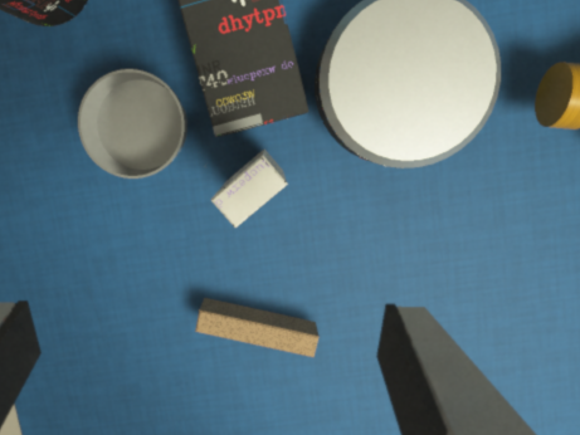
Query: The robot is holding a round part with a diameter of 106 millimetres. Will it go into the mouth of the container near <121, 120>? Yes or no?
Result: no
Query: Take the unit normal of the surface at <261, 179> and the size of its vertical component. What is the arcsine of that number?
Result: around 90 deg
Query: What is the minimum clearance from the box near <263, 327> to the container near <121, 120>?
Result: around 78 millimetres
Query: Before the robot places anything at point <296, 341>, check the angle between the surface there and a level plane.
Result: around 0 deg
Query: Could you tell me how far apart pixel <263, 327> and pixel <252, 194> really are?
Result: around 95 millimetres
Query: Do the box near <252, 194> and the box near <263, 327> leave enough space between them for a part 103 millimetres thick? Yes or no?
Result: no
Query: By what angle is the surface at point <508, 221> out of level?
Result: around 0 deg
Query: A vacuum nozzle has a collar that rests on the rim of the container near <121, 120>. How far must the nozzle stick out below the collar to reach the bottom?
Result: around 19 millimetres
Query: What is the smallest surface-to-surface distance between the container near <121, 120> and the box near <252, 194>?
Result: around 28 millimetres
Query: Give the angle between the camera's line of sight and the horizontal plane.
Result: around 80 deg
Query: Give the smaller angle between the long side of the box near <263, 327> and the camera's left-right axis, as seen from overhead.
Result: around 13 deg
